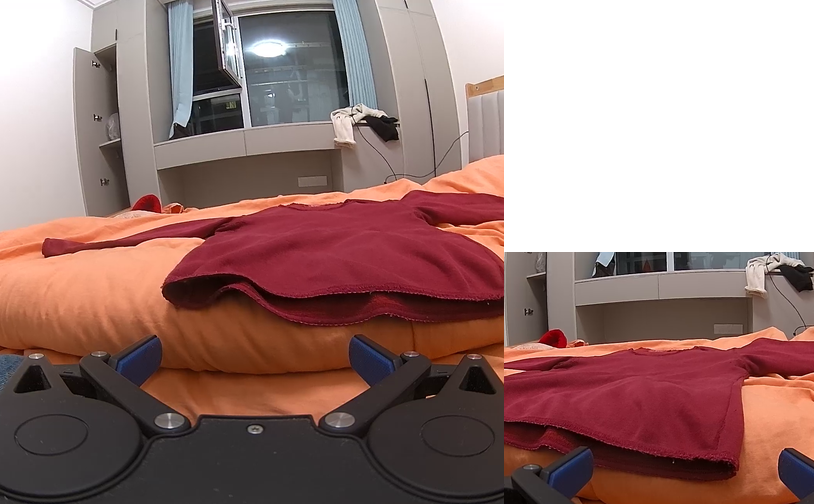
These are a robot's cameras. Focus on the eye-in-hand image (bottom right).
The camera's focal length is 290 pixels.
The depth at the spot at pixel (x=694, y=258) is 2.8 meters.
Subtracting the depth of the spot at pixel (x=740, y=361) from that of the spot at pixel (x=685, y=261) gives 2.3 meters.
The distance from the camera to the spot at pixel (x=774, y=313) comes out to 1.9 meters.
In this photo, of the spot at pixel (x=695, y=426) and the spot at pixel (x=807, y=262), the more distant one is the spot at pixel (x=807, y=262).
The range from the camera to the spot at pixel (x=644, y=294) is 2.1 meters.
